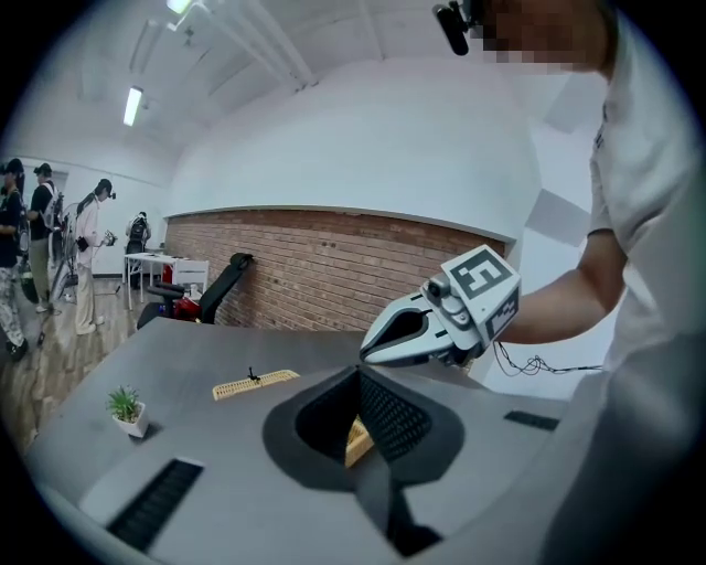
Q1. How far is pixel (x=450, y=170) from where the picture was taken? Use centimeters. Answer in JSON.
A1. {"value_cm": 75.0}

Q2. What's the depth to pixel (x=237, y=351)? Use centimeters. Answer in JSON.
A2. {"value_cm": 46.2}

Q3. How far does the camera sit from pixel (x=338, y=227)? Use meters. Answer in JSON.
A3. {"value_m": 1.121}

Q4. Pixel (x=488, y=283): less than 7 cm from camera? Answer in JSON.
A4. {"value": false}

